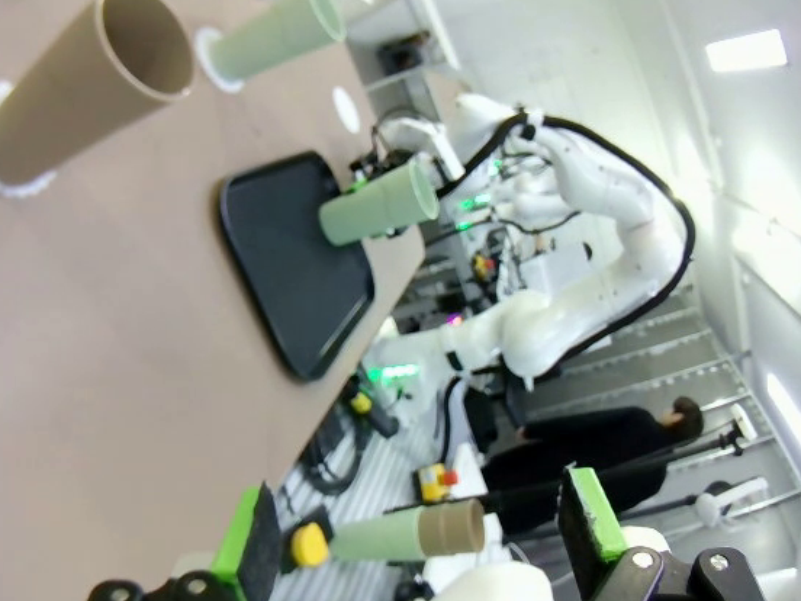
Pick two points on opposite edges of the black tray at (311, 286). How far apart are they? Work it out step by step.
Actual span: about 26.3 cm
Edges: (263, 167), (338, 350)
Apparent span = sqrt((338 - 263)^2 + (350 - 167)^2) = 198 px
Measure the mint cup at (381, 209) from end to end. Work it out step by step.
Actual span: about 17.4 cm
Edges: (326, 237), (430, 185)
Apparent span = sqrt((430 - 326)^2 + (237 - 185)^2) = 116 px
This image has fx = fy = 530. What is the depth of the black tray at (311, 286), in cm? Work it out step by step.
Distance from the camera = focal length * actual span / apparent span = 530 * 26.3 / 198 = 70.4 cm
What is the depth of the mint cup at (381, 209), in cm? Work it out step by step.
Distance from the camera = focal length * actual span / apparent span = 530 * 17.4 / 116 = 79.5 cm
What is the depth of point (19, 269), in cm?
31.8
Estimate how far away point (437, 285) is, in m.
3.022
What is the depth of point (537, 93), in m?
5.007
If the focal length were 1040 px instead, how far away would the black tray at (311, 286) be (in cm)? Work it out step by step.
Distance from the camera = focal length * actual span / apparent span = 1040 * 26.3 / 198 = 138.1 cm
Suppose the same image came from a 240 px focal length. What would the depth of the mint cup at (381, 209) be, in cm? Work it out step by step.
Distance from the camera = focal length * actual span / apparent span = 240 * 17.4 / 116 = 36.0 cm
